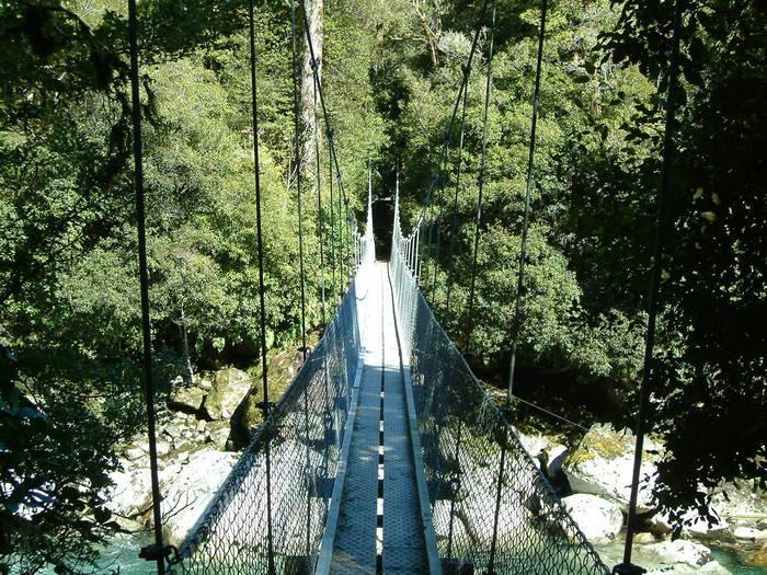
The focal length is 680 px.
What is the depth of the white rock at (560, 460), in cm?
757.4
